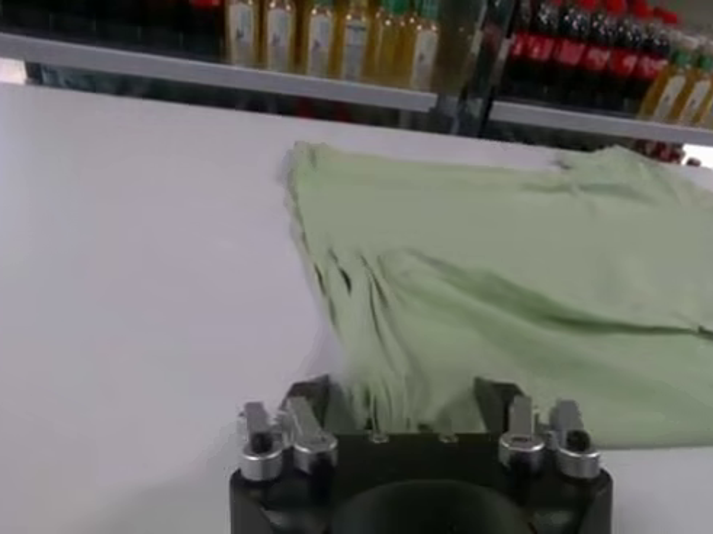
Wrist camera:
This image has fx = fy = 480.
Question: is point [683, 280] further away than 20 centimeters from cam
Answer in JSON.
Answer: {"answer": true}

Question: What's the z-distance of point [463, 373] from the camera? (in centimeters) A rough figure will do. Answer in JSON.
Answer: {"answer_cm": 27}

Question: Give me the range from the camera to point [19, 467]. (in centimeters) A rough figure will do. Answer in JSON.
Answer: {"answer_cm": 18}

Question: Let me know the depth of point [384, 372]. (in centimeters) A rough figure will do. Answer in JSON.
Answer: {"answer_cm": 25}

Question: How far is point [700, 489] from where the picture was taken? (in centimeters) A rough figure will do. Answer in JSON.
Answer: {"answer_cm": 22}

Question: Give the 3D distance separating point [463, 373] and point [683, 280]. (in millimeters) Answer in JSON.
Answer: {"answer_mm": 244}

